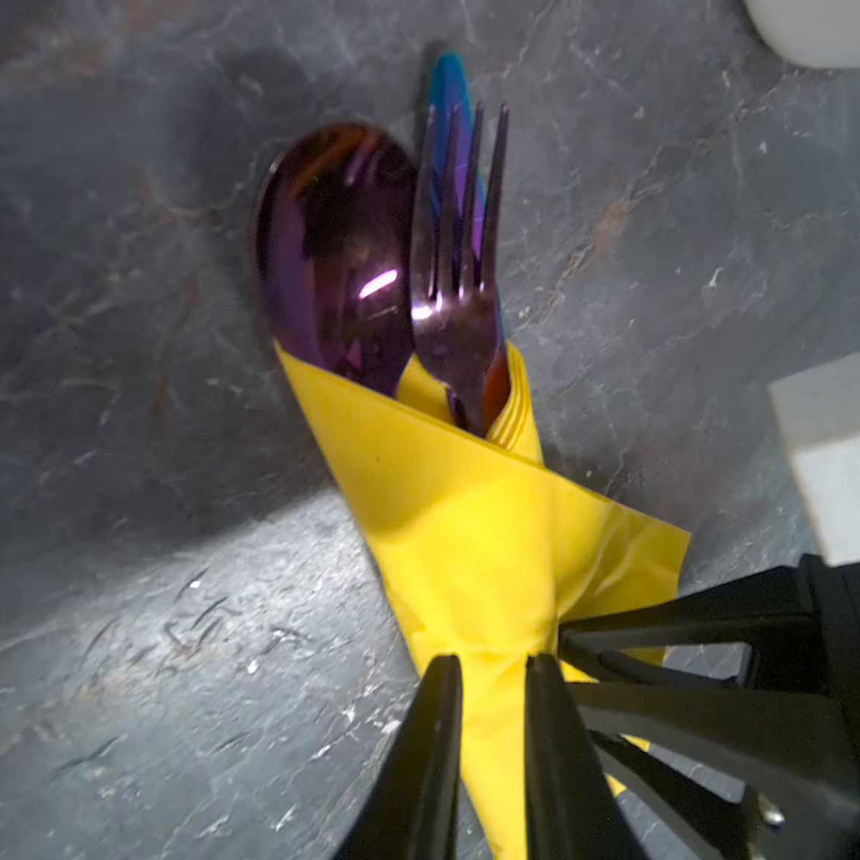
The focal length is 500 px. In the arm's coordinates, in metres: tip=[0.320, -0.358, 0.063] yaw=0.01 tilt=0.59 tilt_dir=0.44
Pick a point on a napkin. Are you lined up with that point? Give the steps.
Napkin: at (503, 551)
Going straight down, the gripper lands at: (408, 585)
Offset right in the image: about 0.028 m
Offset up in the image: about 0.001 m
Image right, in the arm's axes = (cos(yaw), sin(yaw)) = (cos(0.01), sin(0.01)) = (1.000, 0.010)
Image up, in the arm's axes = (-sin(yaw), cos(yaw)) = (-0.010, 1.000)
Move = offset right * image right + offset up * image up = 0.028 * (1.000, 0.010) + 0.001 * (-0.010, 1.000) = (0.028, 0.001) m
Goal = tip + move = (0.320, -0.358) + (0.028, 0.001) = (0.348, -0.357) m
Distance to move = sqrt(0.028^2 + 0.001^2) = 0.028 m
Lined up (within 0.02 m)? 0.028 >= 0.02, so no
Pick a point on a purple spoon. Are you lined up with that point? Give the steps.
Purple spoon: at (336, 200)
Going straight down, the gripper lands at: (408, 585)
Offset right in the image: about -0.012 m
Offset up in the image: about 0.085 m
Image right, in the arm's axes = (cos(yaw), sin(yaw)) = (cos(0.01), sin(0.01)) = (1.000, 0.010)
Image up, in the arm's axes = (-sin(yaw), cos(yaw)) = (-0.010, 1.000)
Move = offset right * image right + offset up * image up = -0.012 * (1.000, 0.010) + 0.085 * (-0.010, 1.000) = (-0.013, 0.085) m
Goal = tip + move = (0.320, -0.358) + (-0.013, 0.085) = (0.307, -0.273) m
Distance to move = sqrt((-0.013)^2 + 0.085^2) = 0.086 m
Lined up (within 0.02 m)? 0.086 >= 0.02, so no
